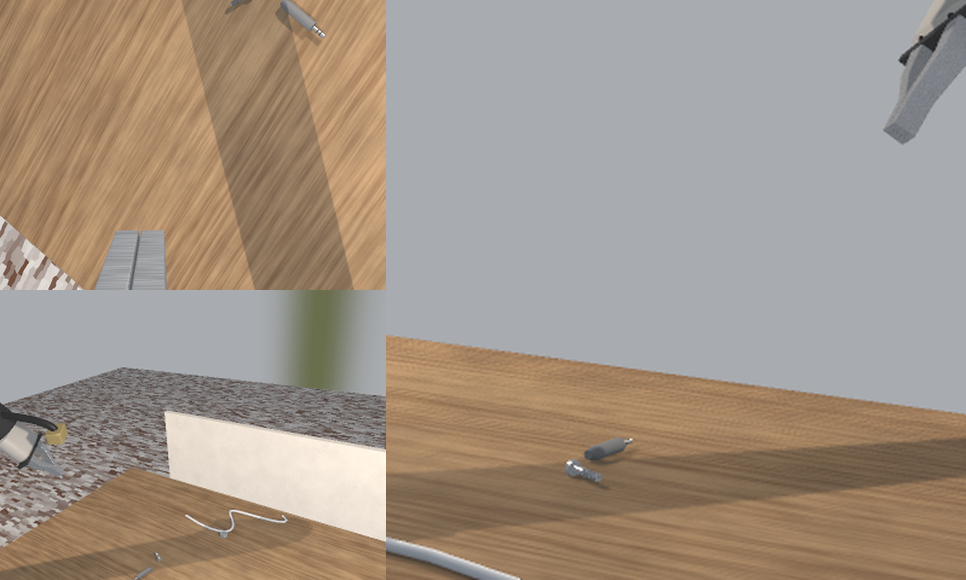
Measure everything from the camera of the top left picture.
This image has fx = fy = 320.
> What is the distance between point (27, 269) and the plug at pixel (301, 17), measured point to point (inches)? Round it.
64in.
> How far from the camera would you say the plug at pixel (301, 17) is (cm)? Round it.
29cm.
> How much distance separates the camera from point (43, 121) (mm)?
377mm.
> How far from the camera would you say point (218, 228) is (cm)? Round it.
32cm.
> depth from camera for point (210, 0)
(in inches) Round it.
13in.
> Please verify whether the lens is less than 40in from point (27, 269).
No.
